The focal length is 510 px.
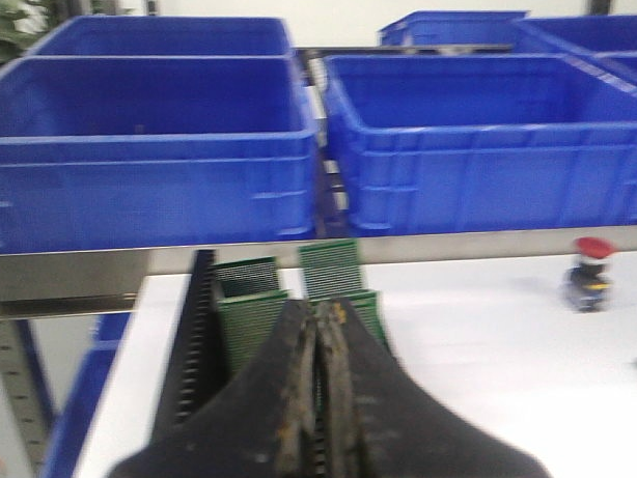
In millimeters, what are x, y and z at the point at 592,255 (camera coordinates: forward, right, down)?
(535, 285, 17)

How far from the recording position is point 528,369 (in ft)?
1.583

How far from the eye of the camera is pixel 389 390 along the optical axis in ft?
0.259

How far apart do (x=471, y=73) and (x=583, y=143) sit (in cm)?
30.6

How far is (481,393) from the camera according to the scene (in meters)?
0.455

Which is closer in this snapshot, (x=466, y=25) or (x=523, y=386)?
(x=523, y=386)

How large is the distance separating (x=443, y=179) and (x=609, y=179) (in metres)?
0.219

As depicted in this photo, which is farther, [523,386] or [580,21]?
[580,21]

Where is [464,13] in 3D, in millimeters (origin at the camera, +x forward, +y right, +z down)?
(1757, 508, -786)

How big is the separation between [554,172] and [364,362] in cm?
62.7

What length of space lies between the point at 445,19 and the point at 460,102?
3.445ft

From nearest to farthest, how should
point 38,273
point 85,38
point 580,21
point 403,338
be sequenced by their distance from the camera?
1. point 403,338
2. point 38,273
3. point 85,38
4. point 580,21

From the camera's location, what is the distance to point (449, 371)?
0.481 meters

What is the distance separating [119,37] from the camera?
3.465 ft

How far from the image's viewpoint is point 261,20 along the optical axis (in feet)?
3.508

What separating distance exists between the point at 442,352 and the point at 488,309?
0.322ft

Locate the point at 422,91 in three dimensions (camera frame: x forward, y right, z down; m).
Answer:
(0.871, 0.180, -0.254)

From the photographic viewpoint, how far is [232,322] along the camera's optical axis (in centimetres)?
42.3

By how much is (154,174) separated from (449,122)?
0.554 m

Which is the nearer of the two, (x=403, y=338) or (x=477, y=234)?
(x=403, y=338)

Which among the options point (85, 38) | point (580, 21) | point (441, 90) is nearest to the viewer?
point (441, 90)

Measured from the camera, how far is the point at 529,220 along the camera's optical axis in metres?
0.676

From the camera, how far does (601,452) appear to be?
39.7cm
